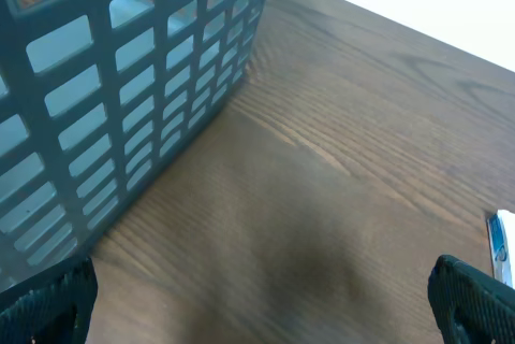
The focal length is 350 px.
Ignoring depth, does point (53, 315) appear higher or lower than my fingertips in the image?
lower
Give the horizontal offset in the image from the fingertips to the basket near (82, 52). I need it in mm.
67 mm left
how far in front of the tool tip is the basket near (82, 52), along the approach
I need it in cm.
6.4 cm
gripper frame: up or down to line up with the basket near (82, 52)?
up
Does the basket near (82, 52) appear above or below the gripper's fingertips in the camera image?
above
